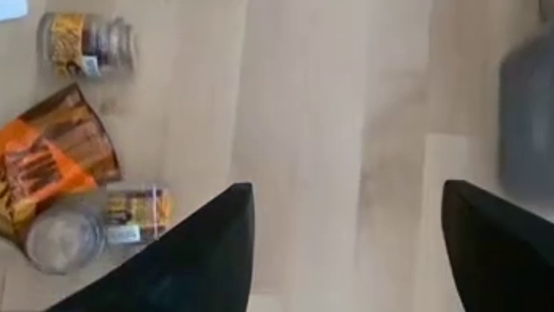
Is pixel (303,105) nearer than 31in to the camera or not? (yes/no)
yes
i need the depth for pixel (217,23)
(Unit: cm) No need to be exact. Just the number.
37
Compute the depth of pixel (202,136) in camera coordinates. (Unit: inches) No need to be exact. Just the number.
15
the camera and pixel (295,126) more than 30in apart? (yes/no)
no
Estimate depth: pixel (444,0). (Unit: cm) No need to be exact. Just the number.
39
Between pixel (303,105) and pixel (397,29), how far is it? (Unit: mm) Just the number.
94
